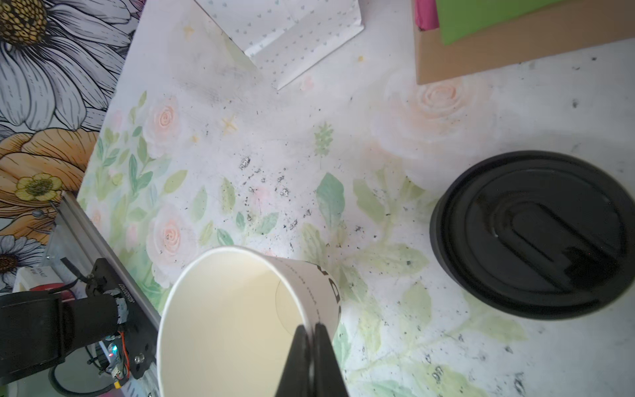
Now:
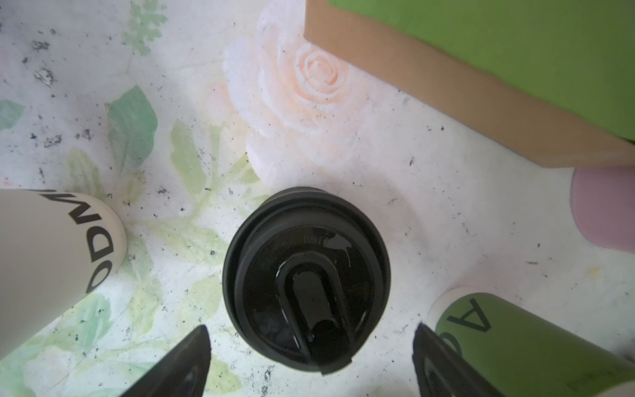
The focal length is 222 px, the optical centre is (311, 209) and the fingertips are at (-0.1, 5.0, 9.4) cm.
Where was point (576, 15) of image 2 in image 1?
out of view
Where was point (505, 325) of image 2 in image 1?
out of view
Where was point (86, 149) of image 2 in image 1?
[309, 221]
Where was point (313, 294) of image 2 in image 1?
[539, 228]
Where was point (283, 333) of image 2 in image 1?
[536, 280]
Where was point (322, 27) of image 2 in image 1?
[430, 70]
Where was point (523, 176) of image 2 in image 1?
out of view
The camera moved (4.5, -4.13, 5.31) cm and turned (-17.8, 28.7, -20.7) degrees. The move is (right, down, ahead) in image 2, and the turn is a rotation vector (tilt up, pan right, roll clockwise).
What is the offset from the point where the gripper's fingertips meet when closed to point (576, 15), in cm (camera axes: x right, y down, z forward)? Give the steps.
Same point in image 1: out of view, so can't triangulate
Depth by eye ≈ 10.1 cm
Right of the camera ≈ 12.0 cm
Down from the camera ≈ -8.3 cm
Offset = (right, down, depth) - fingertips = (12.0, -8.3, 10.1) - (-0.1, 5.0, 9.4) = (12.1, -13.3, 0.7) cm
Between the fingers? no
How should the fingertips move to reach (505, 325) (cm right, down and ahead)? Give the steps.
Same point in image 1: out of view, so can't triangulate
Depth by eye ≈ 13.3 cm
Right of the camera ≈ 11.7 cm
Down from the camera ≈ 6.4 cm
Offset = (right, down, depth) - fingertips = (11.7, 6.4, 13.3) - (-0.1, 5.0, 9.4) = (11.8, 1.4, 3.9) cm
Between the fingers? no
